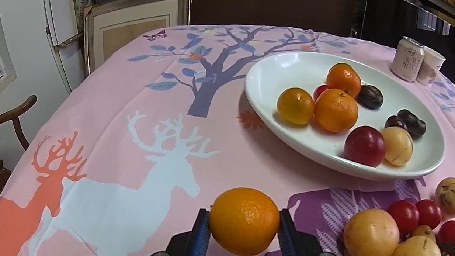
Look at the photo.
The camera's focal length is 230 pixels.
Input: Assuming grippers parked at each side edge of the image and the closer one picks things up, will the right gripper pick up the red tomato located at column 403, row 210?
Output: yes
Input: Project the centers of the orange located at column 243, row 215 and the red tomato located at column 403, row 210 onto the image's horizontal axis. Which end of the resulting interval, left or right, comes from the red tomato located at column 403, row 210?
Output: right
